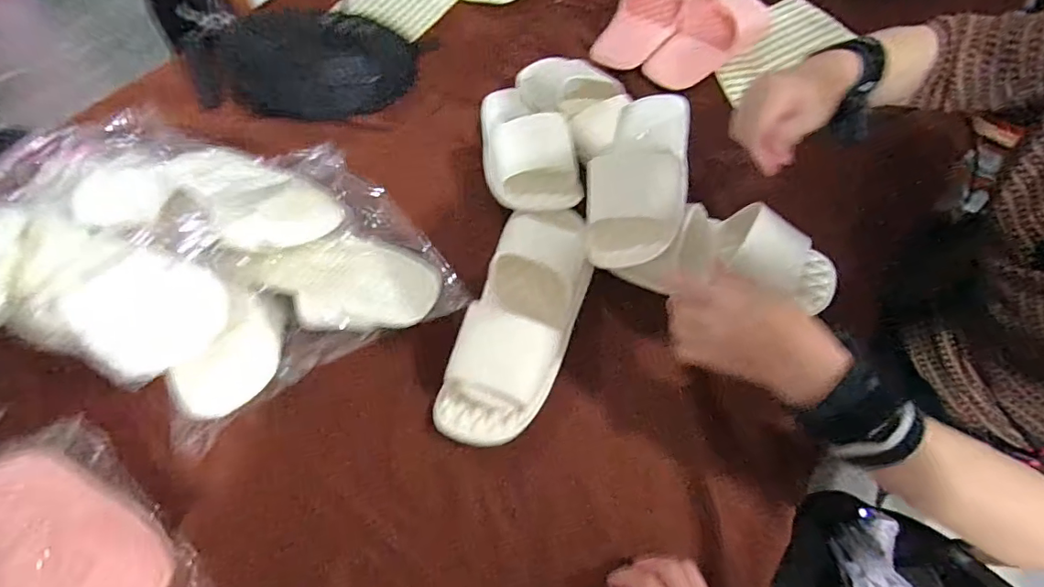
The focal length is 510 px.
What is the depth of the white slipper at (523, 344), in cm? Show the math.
Edge pixels: (562, 211), (475, 447)
True size across the view ~ 25.2 cm
Size in pixels = sqrt((562 - 475)**2 + (447 - 211)**2) = 252 px
Distance from the camera = focal length * true size / size in pixels = 510 * 25.2 / 252 = 51.0 cm
